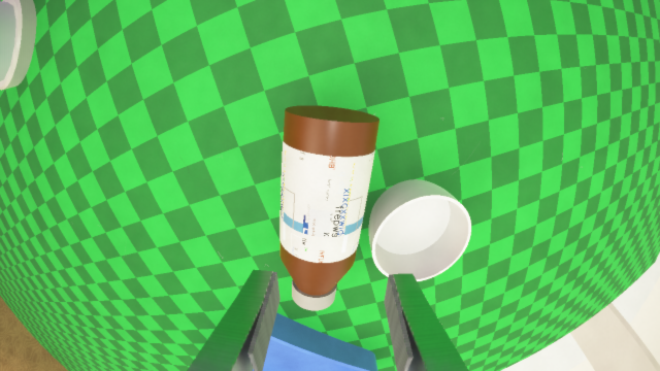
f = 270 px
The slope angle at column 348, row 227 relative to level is 34 deg.
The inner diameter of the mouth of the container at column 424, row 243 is 6.0 cm.
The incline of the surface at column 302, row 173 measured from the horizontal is 30 deg.
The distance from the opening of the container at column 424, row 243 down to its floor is 2.5 cm.
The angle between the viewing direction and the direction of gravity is 24 deg.
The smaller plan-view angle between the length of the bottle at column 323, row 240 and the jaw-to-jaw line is 85 deg.
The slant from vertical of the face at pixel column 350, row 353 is 0 deg.
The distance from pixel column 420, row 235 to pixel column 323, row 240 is 8.3 cm.
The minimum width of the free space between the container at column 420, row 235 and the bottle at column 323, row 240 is 0.7 cm.
